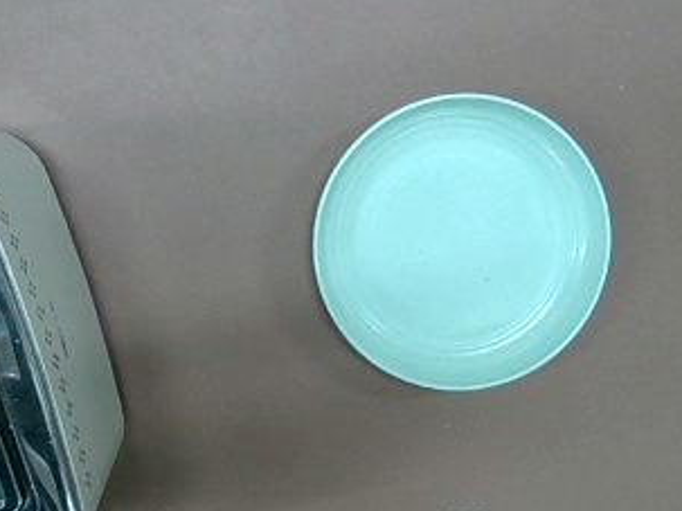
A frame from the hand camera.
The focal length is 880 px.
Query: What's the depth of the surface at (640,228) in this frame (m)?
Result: About 0.625 meters from the camera.
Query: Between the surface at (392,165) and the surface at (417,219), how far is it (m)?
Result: The distance is about 0.041 meters.
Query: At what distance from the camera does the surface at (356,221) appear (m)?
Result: I'd say 0.593 meters.
